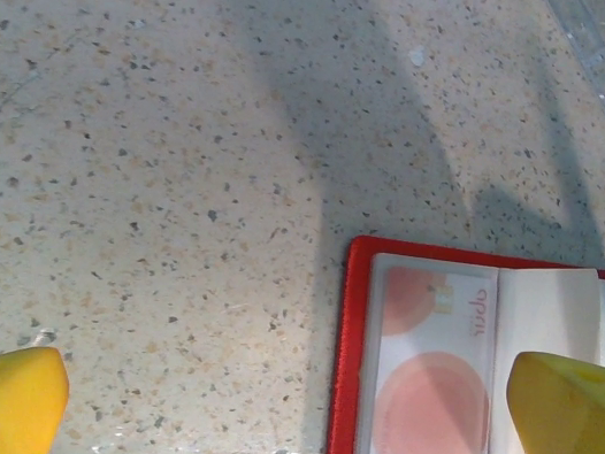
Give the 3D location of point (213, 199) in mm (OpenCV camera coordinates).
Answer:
(-33, -10, 165)

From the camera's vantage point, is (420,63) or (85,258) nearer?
(85,258)

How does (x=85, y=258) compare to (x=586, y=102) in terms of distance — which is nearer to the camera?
(x=85, y=258)

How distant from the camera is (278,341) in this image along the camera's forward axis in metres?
0.17

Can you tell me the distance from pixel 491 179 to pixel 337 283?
0.09 m

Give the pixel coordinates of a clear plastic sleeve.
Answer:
(602,16)

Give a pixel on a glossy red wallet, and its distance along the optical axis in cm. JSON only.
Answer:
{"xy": [346, 372], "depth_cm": 17.5}

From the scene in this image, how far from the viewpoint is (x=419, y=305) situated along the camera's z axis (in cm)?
18.4

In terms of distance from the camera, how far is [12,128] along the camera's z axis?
0.466ft

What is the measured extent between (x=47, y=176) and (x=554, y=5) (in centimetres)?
25.3

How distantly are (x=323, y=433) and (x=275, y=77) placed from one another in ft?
0.46

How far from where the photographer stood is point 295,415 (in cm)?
17.2

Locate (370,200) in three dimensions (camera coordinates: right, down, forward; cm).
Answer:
(2.8, -1.1, 18.8)

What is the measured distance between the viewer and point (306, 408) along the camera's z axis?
6.85 inches

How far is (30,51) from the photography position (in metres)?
0.14

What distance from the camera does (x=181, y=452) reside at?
0.514 ft

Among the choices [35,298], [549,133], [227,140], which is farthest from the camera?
[549,133]

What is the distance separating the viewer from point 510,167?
0.22 meters

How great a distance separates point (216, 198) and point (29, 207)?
6.3 cm
